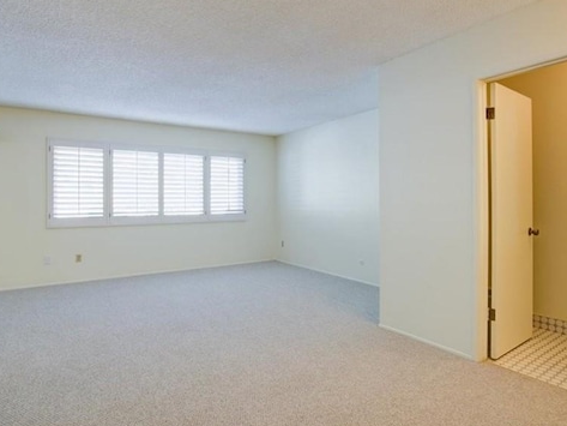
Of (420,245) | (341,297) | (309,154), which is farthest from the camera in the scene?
(309,154)

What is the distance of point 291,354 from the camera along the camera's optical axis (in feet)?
9.14

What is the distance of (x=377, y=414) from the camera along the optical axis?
2.00 meters

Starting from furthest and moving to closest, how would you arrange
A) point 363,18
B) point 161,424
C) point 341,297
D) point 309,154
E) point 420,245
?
point 309,154 > point 341,297 > point 420,245 > point 363,18 > point 161,424

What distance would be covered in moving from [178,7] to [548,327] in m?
4.00

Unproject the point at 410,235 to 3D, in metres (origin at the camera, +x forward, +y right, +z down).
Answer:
(3.05, 1.07, 0.19)

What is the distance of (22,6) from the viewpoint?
2254mm

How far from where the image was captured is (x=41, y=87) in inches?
154

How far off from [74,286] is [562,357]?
5429 millimetres

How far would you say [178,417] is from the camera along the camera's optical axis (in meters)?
2.01

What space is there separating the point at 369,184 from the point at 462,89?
249 centimetres

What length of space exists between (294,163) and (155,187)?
2406 mm

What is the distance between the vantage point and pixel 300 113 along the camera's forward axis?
511cm

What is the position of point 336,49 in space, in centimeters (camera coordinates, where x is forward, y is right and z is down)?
(292, 43, -134)

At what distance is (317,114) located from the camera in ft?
17.0

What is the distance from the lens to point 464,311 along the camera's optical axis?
2.68 metres

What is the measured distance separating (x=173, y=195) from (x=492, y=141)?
480 centimetres

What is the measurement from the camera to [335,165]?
5635 mm

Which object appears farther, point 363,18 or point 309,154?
point 309,154

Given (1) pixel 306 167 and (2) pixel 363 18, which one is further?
(1) pixel 306 167

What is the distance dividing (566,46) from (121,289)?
5066 millimetres

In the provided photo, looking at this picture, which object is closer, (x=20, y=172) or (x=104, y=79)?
(x=104, y=79)

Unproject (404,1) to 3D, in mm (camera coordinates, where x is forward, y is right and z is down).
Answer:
(2192, 753, -1312)
